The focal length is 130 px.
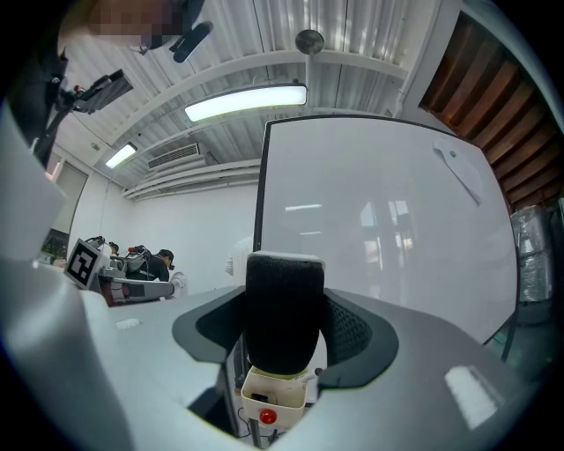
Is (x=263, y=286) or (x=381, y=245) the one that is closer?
(x=263, y=286)

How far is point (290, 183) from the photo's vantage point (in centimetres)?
34.2

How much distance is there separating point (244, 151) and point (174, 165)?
4.419 ft

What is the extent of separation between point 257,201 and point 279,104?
47.18 inches

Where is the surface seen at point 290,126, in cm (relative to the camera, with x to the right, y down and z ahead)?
(2.4, -34.6, 41.2)

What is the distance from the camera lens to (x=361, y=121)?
0.366 meters

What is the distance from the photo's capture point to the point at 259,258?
95mm

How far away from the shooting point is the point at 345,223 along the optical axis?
11.28 inches

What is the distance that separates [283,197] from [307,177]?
86 mm

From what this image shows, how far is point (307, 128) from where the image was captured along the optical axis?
39.5 centimetres

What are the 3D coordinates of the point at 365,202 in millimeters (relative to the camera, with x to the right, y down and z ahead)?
(197, -52, 290)

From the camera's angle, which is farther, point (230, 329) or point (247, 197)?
point (247, 197)

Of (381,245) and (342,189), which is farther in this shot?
(342,189)

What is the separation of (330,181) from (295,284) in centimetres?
30.1

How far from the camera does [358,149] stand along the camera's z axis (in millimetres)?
335

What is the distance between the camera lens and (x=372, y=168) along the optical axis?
311mm

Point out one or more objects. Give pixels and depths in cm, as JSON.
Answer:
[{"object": "black-felt eraser", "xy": [282, 308], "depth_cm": 8.9}]
